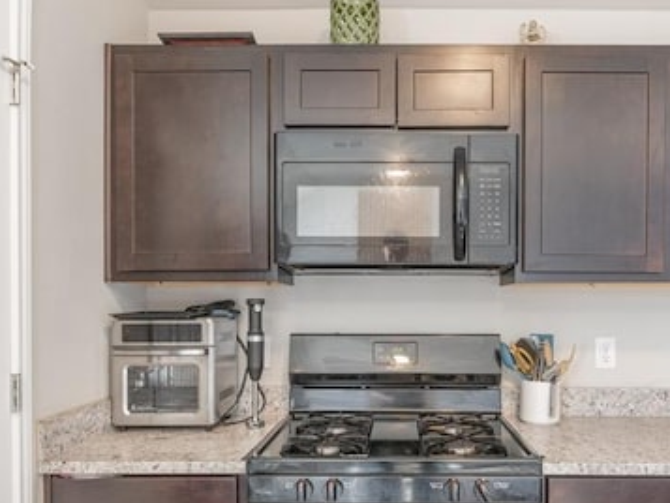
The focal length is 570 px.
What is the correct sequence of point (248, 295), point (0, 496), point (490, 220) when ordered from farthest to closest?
point (248, 295)
point (490, 220)
point (0, 496)

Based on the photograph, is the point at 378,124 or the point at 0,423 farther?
the point at 378,124

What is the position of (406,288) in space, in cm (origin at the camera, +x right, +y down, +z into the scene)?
(28, 14, 216)

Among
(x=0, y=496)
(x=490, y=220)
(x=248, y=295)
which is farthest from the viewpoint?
(x=248, y=295)

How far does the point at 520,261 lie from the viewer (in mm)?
1803

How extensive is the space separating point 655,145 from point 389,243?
0.92 m

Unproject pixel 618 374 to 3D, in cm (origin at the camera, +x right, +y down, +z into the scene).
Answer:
(109, 47, 204)

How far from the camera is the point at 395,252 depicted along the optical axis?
181 cm

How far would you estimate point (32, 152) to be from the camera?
1623mm

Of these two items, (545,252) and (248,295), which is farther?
(248,295)

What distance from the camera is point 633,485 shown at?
4.61 ft

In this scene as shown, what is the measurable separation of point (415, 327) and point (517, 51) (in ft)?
3.38

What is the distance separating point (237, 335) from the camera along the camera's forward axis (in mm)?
2158

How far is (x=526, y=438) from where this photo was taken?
1.69m

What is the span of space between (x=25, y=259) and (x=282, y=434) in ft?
2.89

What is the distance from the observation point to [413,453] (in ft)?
5.17

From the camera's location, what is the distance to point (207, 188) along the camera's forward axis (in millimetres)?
1935

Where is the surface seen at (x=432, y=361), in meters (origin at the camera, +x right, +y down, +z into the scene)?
(0.37, 0.42, 2.08)

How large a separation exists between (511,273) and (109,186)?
135cm

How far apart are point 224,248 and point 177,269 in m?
0.17

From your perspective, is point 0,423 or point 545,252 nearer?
point 0,423

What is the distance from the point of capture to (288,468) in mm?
1510

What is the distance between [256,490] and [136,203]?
101 cm
